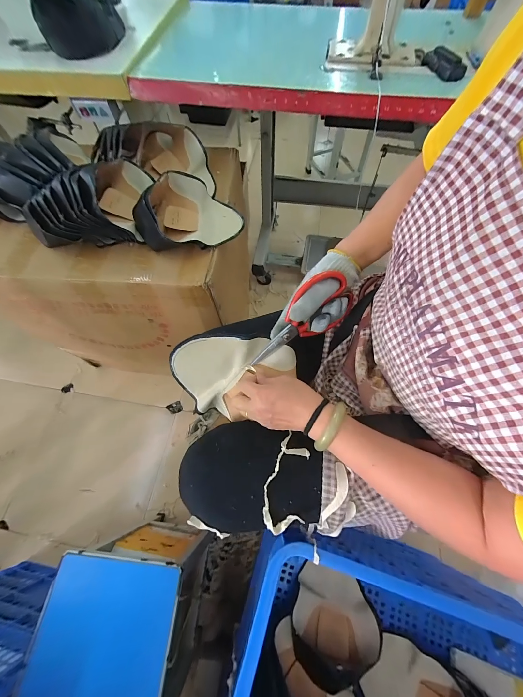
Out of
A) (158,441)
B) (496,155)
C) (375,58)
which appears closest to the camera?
(496,155)

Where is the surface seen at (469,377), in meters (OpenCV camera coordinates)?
(0.149, 0.021, 0.181)

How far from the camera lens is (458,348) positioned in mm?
187

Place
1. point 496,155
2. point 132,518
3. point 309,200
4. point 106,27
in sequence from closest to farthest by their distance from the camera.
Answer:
point 496,155 < point 106,27 < point 132,518 < point 309,200

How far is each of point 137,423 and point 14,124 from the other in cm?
138.5

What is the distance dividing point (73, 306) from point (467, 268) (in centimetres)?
75.0

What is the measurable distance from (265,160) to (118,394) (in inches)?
45.21

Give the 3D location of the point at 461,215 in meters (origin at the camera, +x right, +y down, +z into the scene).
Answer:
(0.149, -0.099, 0.188)

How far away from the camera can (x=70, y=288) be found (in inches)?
21.78

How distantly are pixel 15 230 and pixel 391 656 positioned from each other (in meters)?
1.211

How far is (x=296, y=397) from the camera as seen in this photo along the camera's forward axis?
1.066 ft

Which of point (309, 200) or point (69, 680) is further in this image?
point (309, 200)

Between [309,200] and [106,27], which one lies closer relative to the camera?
[106,27]

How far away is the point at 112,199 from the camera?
55.3 cm

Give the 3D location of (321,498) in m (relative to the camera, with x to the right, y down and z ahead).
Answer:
(0.077, 0.193, 0.324)

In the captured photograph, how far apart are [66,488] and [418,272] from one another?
1.254 metres

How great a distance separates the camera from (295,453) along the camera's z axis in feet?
1.104

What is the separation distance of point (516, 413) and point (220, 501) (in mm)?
311

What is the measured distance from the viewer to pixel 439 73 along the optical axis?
23.83 inches

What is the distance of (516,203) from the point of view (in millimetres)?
158

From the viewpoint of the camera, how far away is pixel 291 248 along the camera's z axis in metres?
1.378

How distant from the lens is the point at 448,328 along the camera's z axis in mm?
193

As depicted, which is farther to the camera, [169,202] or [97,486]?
[97,486]
